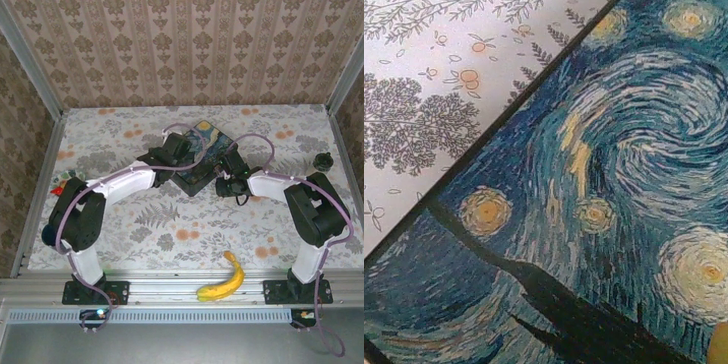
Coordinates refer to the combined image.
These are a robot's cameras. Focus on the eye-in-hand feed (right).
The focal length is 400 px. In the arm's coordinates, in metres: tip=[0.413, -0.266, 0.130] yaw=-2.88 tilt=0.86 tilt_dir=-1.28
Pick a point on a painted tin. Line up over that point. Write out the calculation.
Painted tin: pixel (631, 213)
Going straight down, the gripper lands at: (513, 351)
Gap right in the image ≈ 0.040 m
Gap up in the image ≈ 0.042 m
Image right, in the arm's axes = (cos(yaw), sin(yaw)) = (cos(-2.88), sin(-2.88)) = (-0.966, -0.259)
Image up, in the arm's axes = (-sin(yaw), cos(yaw)) = (0.259, -0.966)
Move = gap right * image right + gap up * image up = 0.040 * (-0.966, -0.259) + 0.042 * (0.259, -0.966) = (-0.028, -0.051) m
Goal = tip + move = (0.413, -0.266) + (-0.028, -0.051) = (0.385, -0.317) m
Length of the move = sqrt((-0.028)^2 + (-0.051)^2) = 0.058 m
Already lined up (within 0.02 m)? 0.058 >= 0.02, so no
